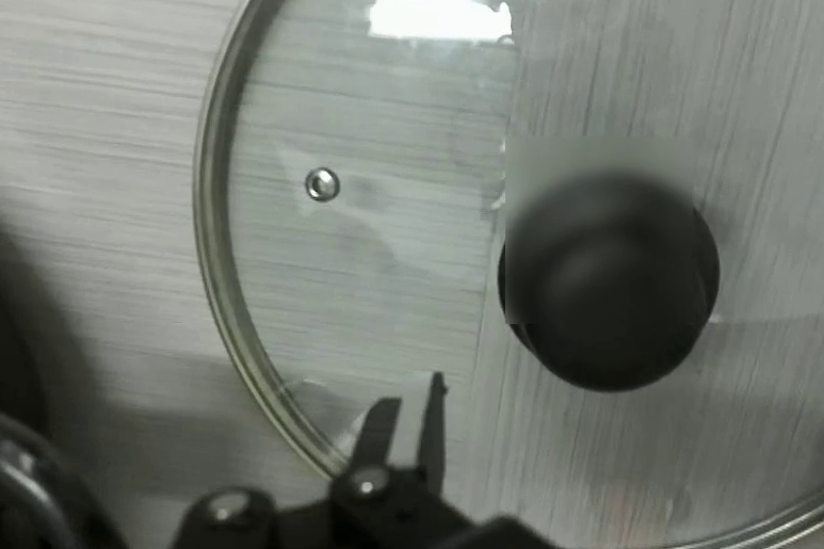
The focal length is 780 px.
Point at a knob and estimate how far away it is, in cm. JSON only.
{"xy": [610, 285], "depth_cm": 20.6}
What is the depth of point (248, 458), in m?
0.292
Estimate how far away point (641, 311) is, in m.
0.208
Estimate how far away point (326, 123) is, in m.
0.238
